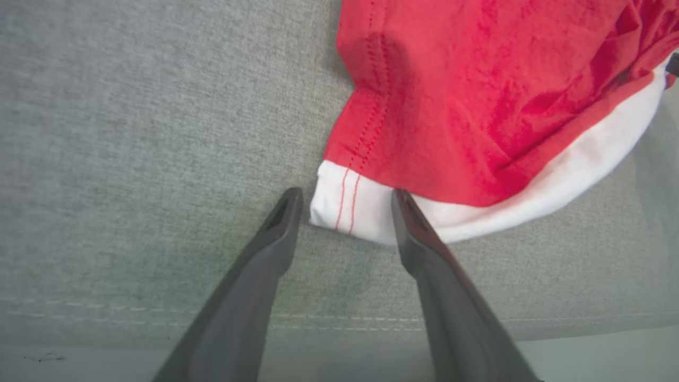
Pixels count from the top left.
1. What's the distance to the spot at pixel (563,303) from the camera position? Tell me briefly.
The camera is 15.9 centimeters from the spot at pixel (563,303).
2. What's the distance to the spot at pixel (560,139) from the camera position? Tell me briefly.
The camera is 13.1 centimeters from the spot at pixel (560,139).
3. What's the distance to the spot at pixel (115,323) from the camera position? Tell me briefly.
The camera is 8.4 centimeters from the spot at pixel (115,323).
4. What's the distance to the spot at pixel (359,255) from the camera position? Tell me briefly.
The camera is 11.0 centimeters from the spot at pixel (359,255).
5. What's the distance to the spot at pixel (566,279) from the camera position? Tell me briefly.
The camera is 15.9 centimeters from the spot at pixel (566,279).
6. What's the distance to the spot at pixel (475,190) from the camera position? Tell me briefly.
The camera is 11.8 centimeters from the spot at pixel (475,190).
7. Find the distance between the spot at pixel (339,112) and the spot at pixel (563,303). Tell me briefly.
Best guess: 18.7 centimeters.
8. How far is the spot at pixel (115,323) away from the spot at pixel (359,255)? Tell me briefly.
Straight line: 9.0 centimeters.
